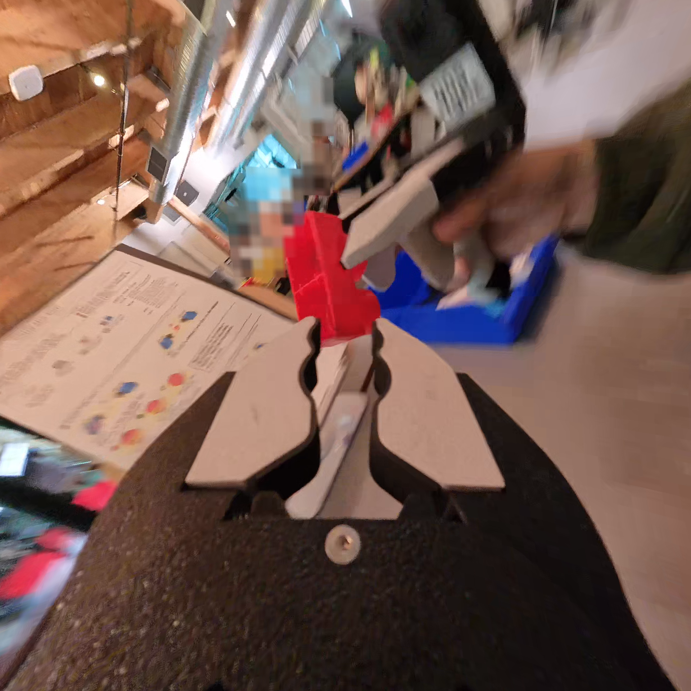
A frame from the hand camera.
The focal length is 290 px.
The camera sees pixel <221, 664> at a depth of 38 mm.
From the lens, pixel <243, 15> is about 4759 mm away.
Between pixel <519, 345> and pixel <562, 347>, the distance is 49 mm.
The depth of pixel <39, 223> is 4034 mm.
Pixel <519, 345> lies at roughly 382 mm from the camera.
The camera sees pixel <327, 232> at a depth of 144 mm.
